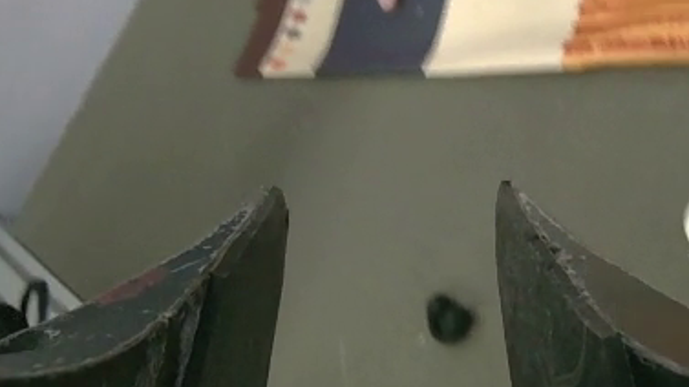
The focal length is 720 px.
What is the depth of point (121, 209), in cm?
55.7
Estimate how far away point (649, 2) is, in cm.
37.4
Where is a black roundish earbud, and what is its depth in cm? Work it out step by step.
Position in the image: (452, 320)
Edge pixels: (426, 308), (468, 334)
Size in the image = sqrt((468 - 426)**2 + (334 - 308)**2) = 49 px
Physical size ~ 2.5 cm
Distance = focal length * physical size / size in the image = 720 * 2.5 / 49 = 36.7 cm
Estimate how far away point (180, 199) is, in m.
0.52
